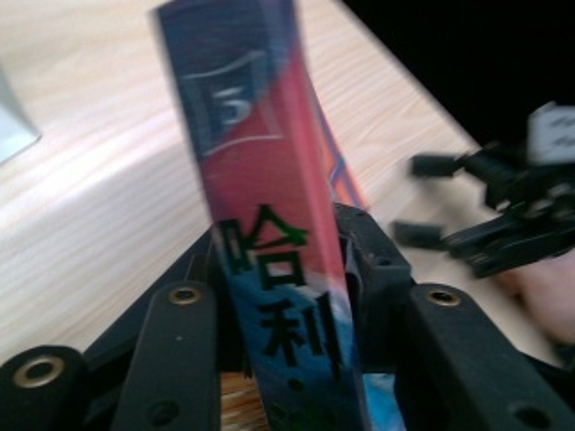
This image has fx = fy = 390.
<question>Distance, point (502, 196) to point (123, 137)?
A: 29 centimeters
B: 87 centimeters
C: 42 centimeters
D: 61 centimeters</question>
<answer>A</answer>
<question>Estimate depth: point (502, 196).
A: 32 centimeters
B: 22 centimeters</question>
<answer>A</answer>
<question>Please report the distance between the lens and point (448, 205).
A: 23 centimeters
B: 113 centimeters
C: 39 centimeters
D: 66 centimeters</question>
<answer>C</answer>
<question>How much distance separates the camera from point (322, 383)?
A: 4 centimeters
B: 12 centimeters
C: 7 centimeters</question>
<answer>C</answer>
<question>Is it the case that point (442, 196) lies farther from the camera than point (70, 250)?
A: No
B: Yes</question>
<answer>B</answer>
